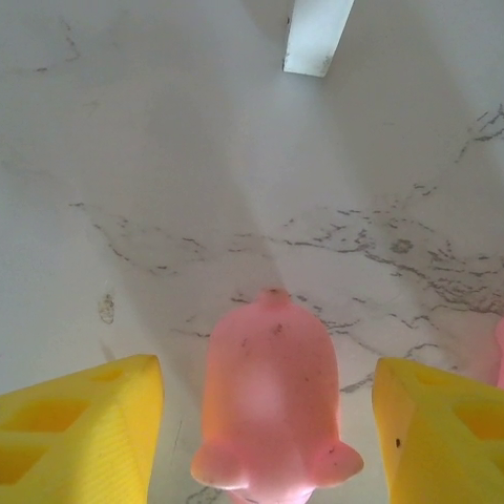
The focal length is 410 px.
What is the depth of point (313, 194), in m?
0.11
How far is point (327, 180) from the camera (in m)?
0.11
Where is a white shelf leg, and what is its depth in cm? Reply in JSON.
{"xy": [316, 37], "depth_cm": 9.3}
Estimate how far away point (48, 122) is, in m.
0.11
